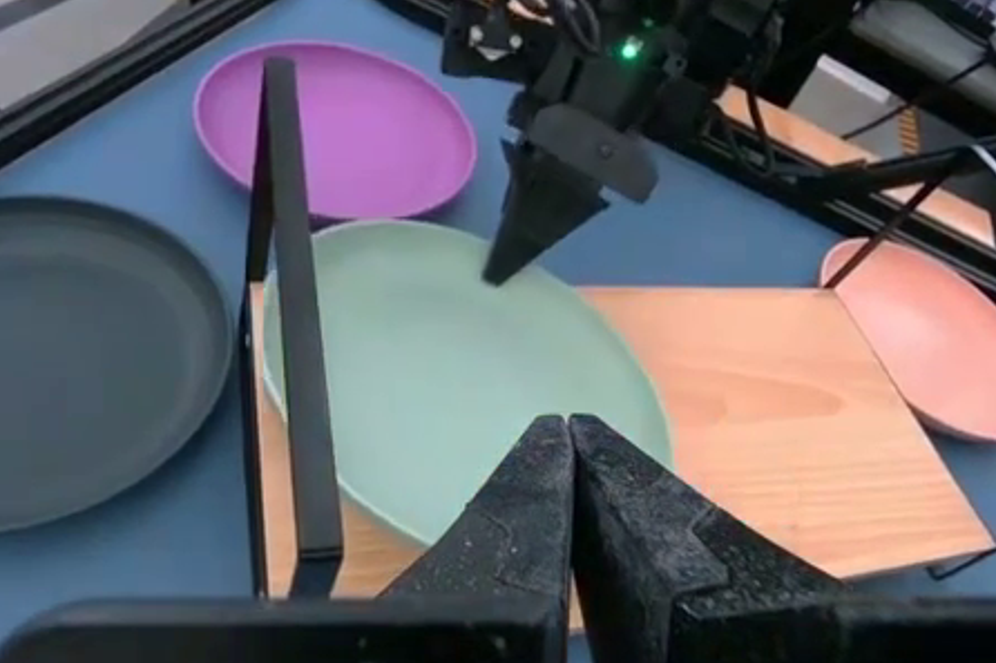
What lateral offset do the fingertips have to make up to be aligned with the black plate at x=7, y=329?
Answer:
Left: 10.3 in
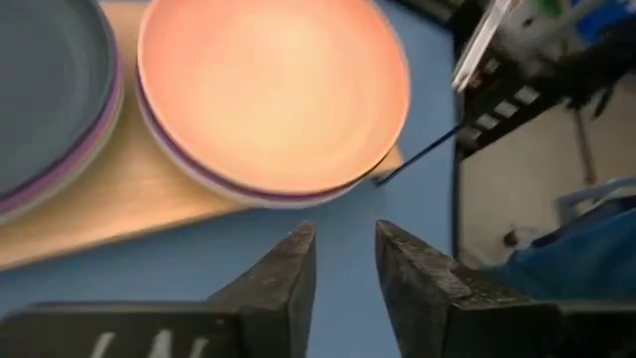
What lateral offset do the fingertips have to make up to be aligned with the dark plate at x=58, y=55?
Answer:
Left: 6.9 in
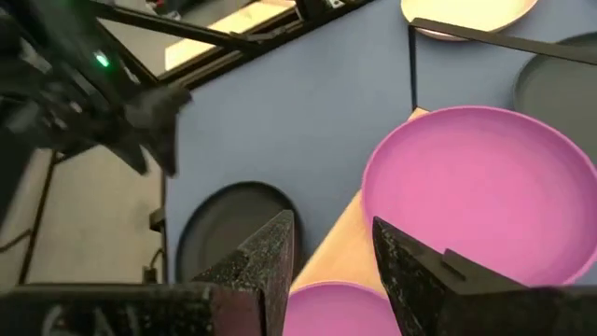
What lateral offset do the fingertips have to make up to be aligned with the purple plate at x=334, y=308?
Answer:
Right: 0.9 in
